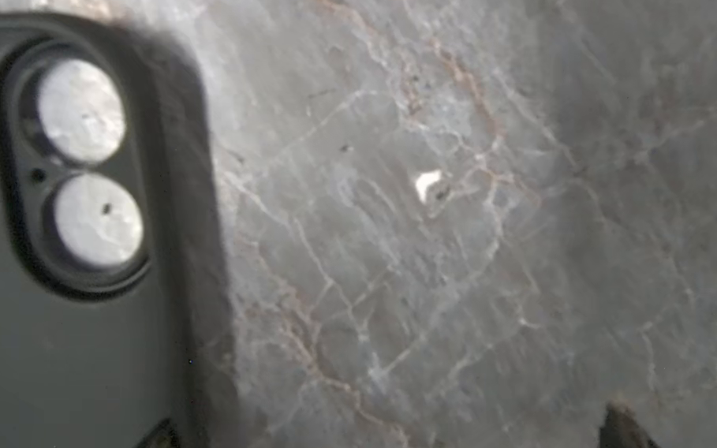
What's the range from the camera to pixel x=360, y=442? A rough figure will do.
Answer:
about 0.11m
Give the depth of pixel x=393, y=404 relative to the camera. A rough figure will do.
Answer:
about 0.10m
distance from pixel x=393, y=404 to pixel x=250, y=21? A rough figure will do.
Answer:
about 0.07m
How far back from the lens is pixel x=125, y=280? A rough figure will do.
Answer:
about 0.10m
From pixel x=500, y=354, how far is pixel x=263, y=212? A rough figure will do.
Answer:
about 0.05m
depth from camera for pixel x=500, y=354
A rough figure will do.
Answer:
about 0.10m
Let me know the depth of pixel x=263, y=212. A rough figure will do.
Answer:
about 0.09m
